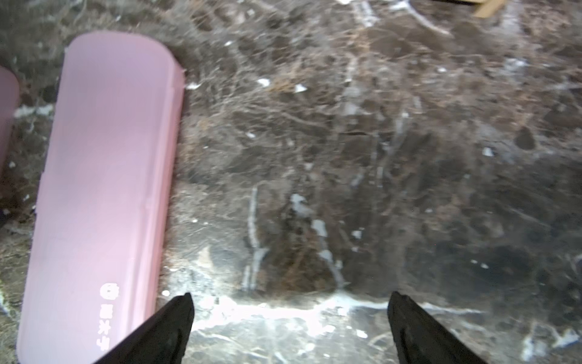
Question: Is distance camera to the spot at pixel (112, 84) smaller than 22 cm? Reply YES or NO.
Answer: YES

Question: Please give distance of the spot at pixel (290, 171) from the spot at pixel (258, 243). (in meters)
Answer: 0.055 m

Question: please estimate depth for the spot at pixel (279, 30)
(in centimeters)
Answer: 16.0 cm

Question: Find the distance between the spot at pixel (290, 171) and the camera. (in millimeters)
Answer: 154 mm

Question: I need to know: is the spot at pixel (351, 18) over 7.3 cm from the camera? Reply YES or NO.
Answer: YES

